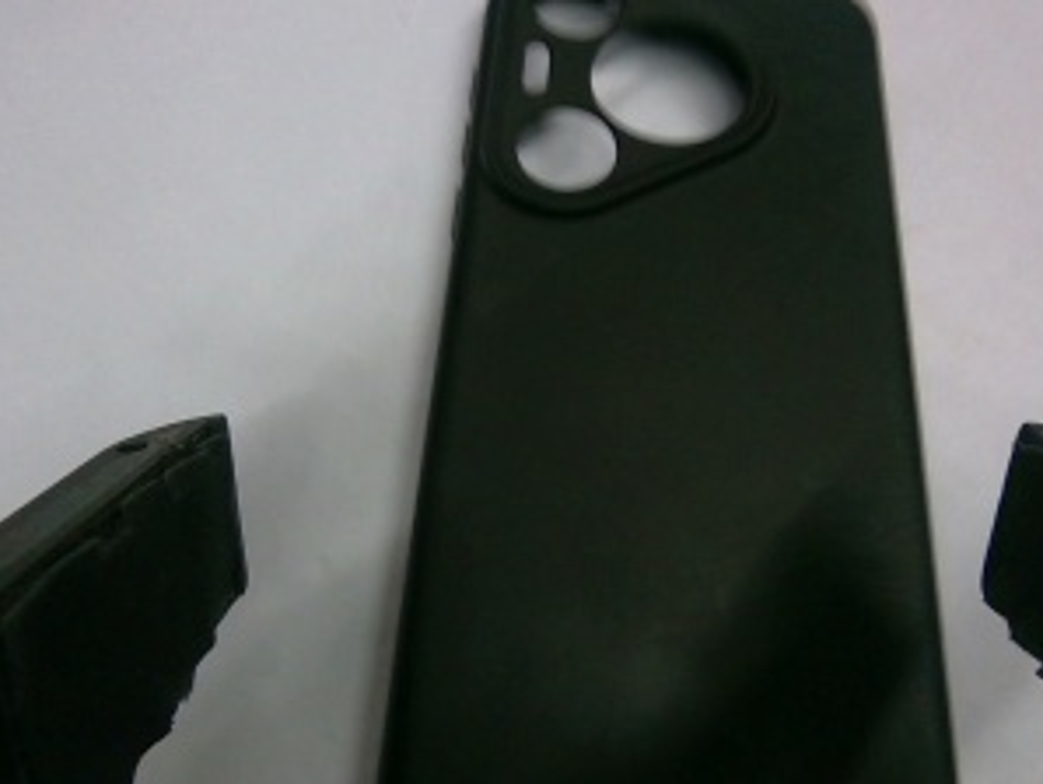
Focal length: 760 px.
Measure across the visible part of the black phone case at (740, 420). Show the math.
True size ≈ 7.7 cm
Endpoints: (432, 420), (915, 420)
Size in the image = 915 − 432 = 483 px
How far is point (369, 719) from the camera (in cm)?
10.5
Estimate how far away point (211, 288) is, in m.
0.126
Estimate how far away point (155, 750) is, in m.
0.103
